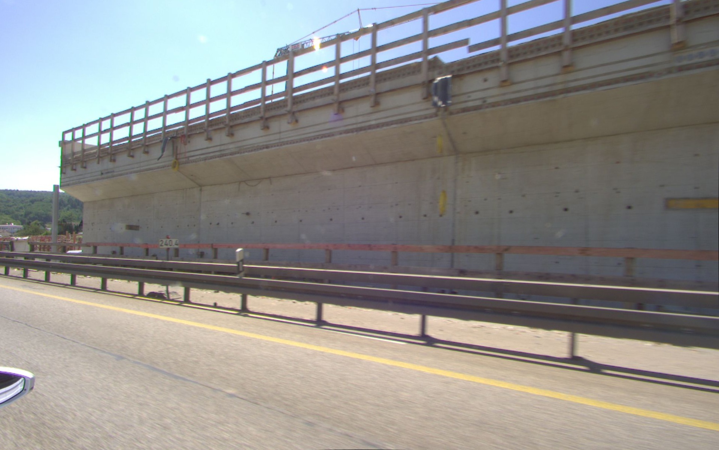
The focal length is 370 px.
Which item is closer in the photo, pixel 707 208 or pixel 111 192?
pixel 707 208

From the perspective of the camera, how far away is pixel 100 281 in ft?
40.3

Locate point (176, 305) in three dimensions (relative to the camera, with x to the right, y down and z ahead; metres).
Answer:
(-4.02, 1.55, 8.06)

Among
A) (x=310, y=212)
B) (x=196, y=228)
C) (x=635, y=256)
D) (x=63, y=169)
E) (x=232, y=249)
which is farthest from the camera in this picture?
(x=63, y=169)

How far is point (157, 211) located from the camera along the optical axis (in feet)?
53.5

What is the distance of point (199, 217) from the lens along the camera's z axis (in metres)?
14.7

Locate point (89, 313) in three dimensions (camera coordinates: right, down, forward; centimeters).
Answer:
(-533, 154, 724)

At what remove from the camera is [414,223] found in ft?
32.1

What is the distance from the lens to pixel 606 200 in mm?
7568

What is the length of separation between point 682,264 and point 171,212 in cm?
1669

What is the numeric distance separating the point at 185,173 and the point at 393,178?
8460 mm

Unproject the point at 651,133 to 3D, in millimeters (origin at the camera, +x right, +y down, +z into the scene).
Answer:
(5699, -1840, 7180)

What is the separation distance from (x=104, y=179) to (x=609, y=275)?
19220 millimetres

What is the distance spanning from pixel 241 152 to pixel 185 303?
17.6ft

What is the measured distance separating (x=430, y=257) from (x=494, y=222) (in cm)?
179

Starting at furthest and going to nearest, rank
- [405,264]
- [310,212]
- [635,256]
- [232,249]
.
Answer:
[232,249]
[310,212]
[405,264]
[635,256]

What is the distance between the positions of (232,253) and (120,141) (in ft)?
24.3

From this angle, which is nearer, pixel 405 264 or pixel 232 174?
pixel 405 264

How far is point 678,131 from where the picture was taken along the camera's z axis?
697 cm

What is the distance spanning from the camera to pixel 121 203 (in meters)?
18.0

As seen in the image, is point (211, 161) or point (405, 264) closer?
point (405, 264)

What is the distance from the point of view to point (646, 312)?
19.4 feet

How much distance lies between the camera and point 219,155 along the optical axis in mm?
12399
